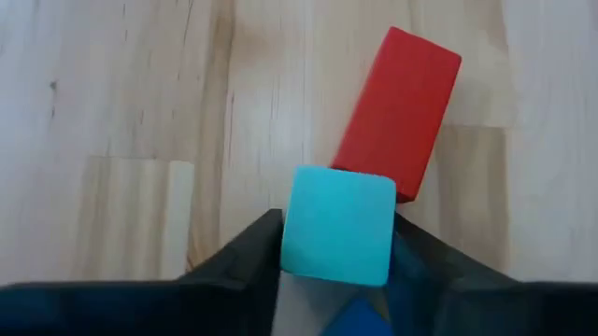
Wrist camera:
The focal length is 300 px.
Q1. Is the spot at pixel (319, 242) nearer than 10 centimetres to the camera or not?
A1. yes

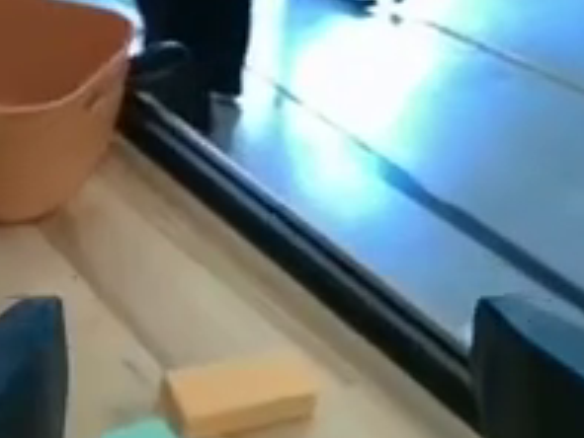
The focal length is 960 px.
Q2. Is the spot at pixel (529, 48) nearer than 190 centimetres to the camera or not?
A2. no

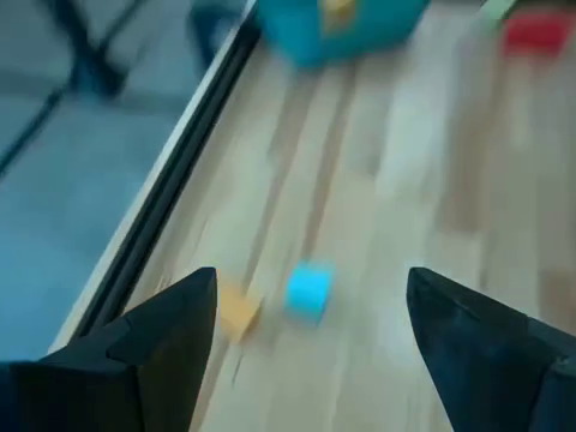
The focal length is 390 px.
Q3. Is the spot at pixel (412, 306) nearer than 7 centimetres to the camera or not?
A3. no

